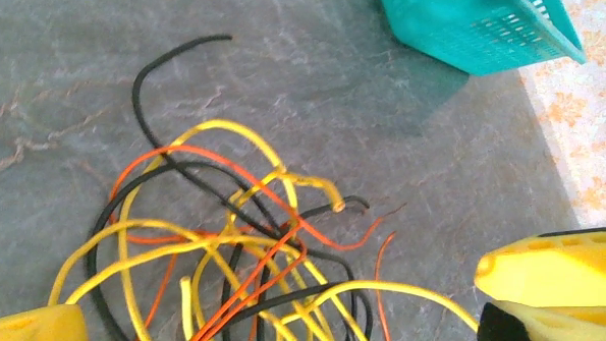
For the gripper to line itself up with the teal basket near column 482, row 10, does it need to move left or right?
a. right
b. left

a

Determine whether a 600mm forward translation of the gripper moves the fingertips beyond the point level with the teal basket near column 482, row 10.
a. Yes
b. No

a

